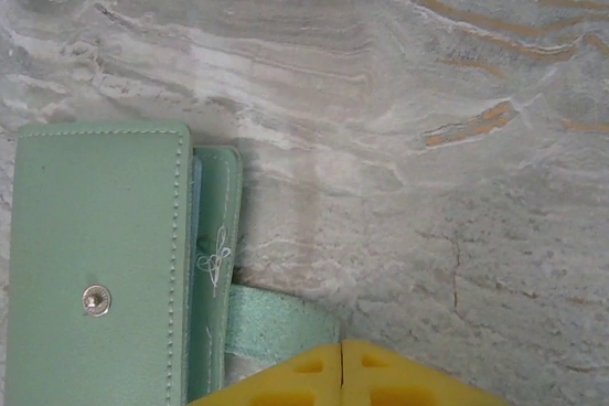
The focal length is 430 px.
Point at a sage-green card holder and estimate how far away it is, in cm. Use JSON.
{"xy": [123, 295], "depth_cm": 12.3}
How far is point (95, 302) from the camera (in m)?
0.125
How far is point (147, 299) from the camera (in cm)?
12.1
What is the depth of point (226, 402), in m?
0.068
